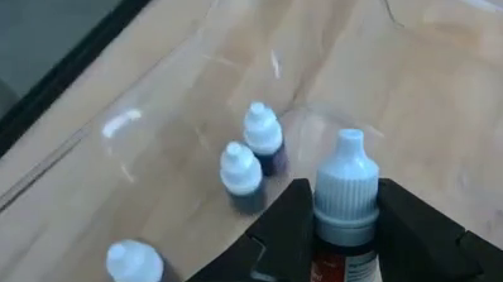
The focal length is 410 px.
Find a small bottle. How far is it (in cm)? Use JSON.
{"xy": [242, 173], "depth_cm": 17.7}
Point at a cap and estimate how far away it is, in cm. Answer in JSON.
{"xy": [134, 264], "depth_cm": 14.8}
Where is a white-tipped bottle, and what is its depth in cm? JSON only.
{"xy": [345, 191], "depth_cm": 9.2}
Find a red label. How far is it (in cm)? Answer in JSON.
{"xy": [329, 262], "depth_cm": 9.8}
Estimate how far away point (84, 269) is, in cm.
19.5
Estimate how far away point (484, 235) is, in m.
0.200
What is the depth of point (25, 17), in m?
1.521
